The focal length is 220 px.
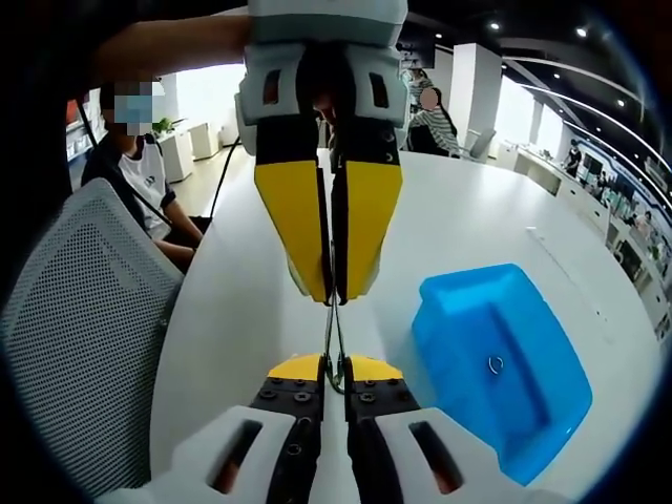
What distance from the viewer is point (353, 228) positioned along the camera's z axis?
6.9 centimetres

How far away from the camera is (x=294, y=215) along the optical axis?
0.066 meters

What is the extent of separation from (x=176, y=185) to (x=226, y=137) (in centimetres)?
175.0

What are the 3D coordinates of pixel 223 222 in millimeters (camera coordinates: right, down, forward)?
(-169, -52, 295)

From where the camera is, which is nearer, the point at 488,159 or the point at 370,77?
the point at 370,77

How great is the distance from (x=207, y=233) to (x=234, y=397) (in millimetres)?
227

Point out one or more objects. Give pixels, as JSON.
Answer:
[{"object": "tweezers", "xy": [331, 334]}]

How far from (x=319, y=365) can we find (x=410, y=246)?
205 mm

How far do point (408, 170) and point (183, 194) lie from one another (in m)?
2.592

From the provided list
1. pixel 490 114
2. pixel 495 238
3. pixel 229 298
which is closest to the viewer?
pixel 229 298

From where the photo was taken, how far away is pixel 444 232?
0.292 m

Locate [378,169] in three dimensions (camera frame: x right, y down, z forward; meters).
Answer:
(0.014, -0.030, 0.070)

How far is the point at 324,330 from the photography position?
0.175 m

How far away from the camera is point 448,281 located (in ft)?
0.500

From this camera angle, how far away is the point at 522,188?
541 mm

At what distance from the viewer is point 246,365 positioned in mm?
145

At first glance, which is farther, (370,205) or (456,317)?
(456,317)

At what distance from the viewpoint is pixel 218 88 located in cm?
274.2
